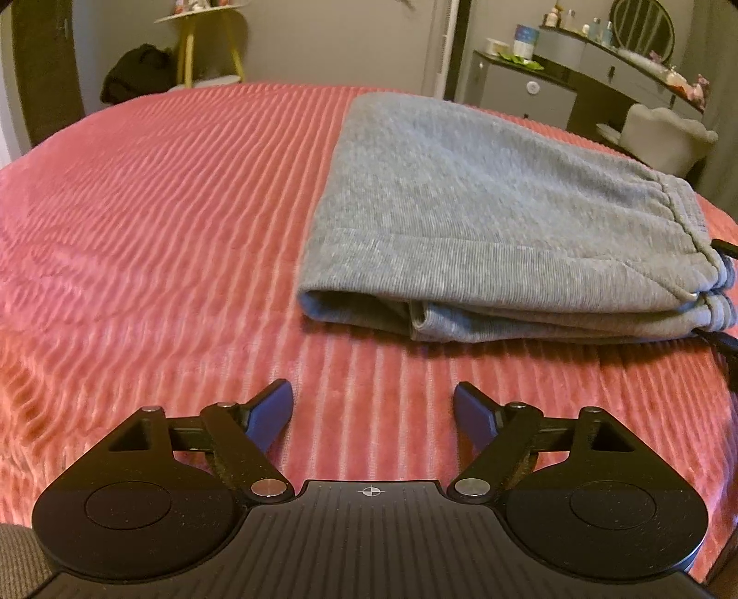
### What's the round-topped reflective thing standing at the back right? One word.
Mirror

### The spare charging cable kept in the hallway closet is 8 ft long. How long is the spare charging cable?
The spare charging cable is 8 ft long.

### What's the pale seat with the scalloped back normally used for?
It's used for sitting on.

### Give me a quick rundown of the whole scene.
A folded grey garment lies on a bed with a ribbed pinkish-red cover, with a black two-fingered gripper in the foreground. Behind the bed are grey furniture with a mirror and small items on top, a pale scalloped chair, and a small table with yellow legs.

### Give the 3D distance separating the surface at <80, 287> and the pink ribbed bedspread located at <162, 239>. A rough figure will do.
70 millimetres

